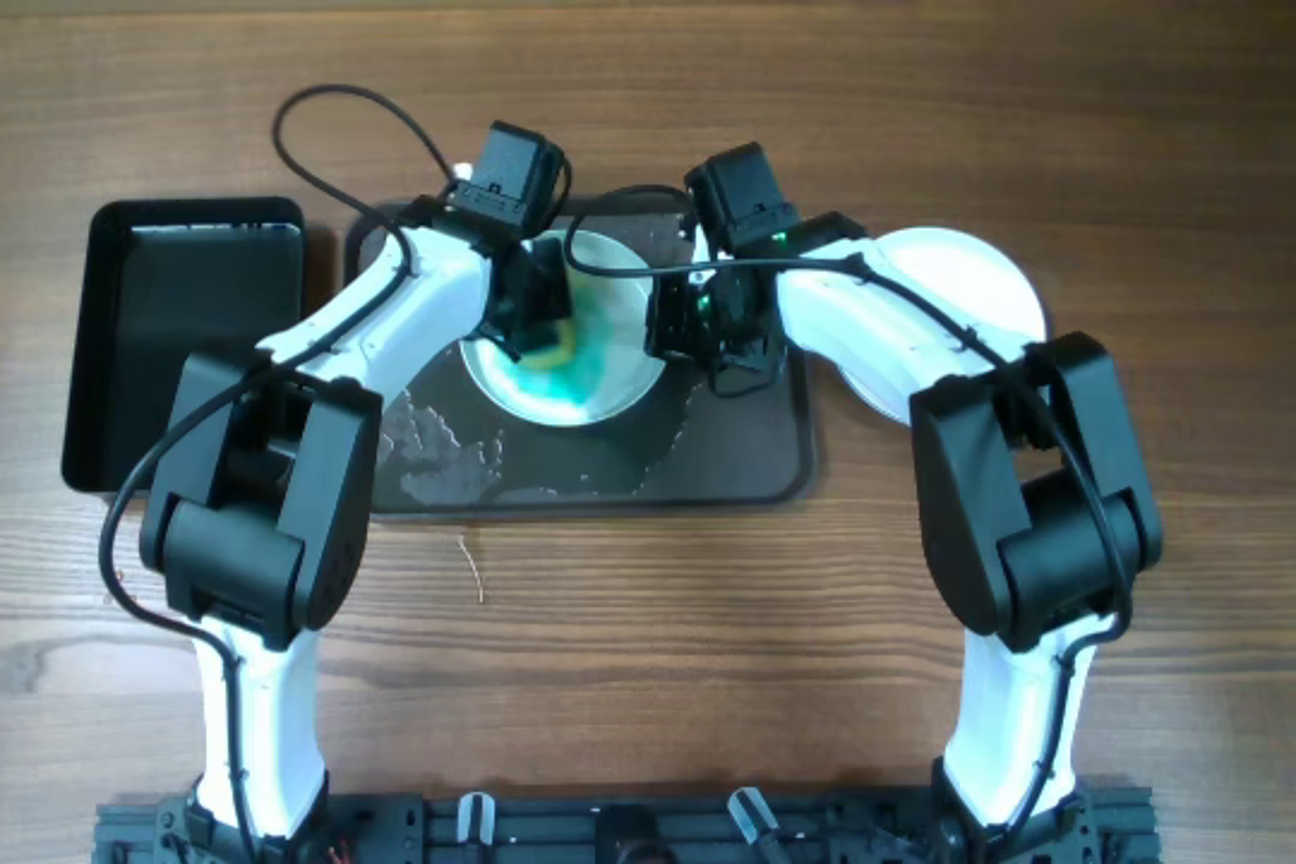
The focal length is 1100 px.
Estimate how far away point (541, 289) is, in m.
0.862
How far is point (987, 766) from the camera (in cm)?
64.5
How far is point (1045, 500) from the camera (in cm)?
52.2
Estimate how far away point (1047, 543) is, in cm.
51.0
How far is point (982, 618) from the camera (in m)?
0.523
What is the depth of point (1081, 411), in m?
0.506
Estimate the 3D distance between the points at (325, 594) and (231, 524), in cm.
5.5
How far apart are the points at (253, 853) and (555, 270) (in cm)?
46.7
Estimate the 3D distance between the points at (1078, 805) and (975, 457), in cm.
30.7
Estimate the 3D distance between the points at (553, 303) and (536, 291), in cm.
1.6
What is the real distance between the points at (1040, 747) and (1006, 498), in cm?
19.7
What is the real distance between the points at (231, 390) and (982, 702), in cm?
43.8
